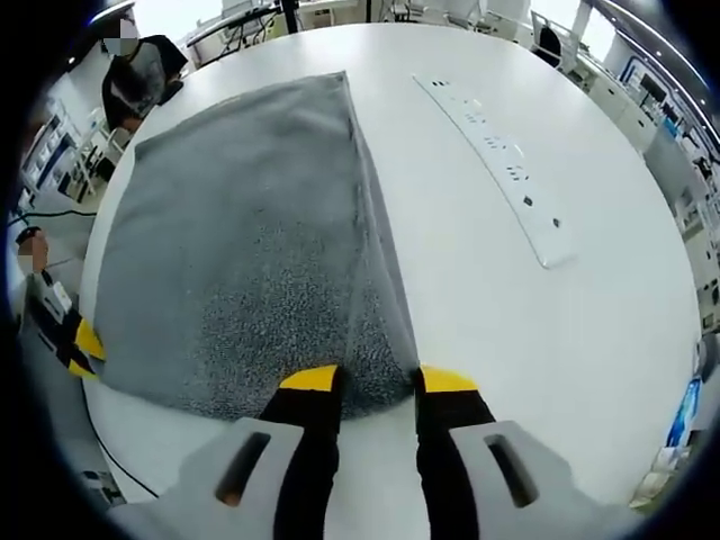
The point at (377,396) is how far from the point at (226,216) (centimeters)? 16.4 cm
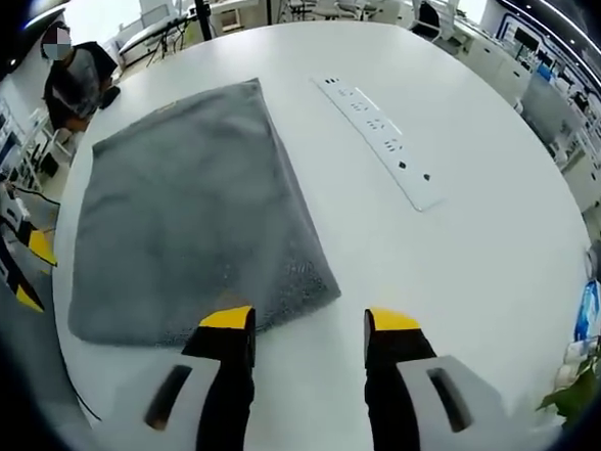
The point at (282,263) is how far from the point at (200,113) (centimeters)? 26.1 cm
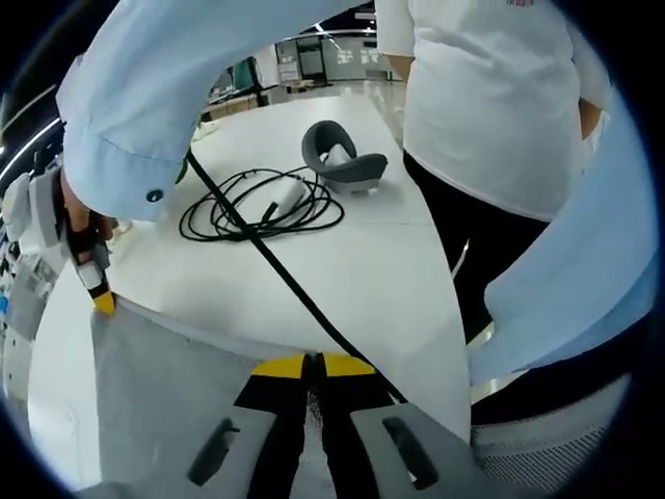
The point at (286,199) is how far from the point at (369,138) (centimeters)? 36.2 cm
